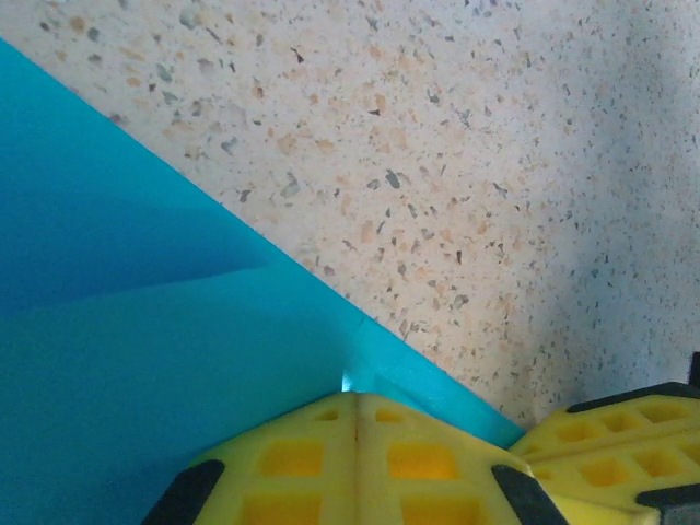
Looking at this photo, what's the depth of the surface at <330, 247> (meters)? 0.093 m
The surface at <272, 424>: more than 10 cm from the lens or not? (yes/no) no
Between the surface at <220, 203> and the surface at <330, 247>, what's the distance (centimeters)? 2.5 cm
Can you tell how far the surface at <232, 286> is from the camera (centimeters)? 7.8 cm
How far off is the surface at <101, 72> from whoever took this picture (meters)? 0.069 m
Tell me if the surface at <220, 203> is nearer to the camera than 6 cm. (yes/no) no
